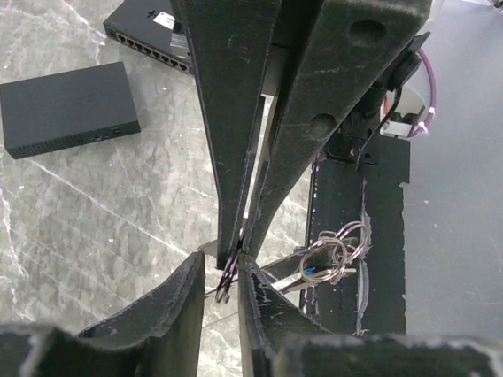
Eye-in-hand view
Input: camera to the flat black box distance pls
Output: Around 47 cm.
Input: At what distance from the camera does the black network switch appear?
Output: Around 53 cm.
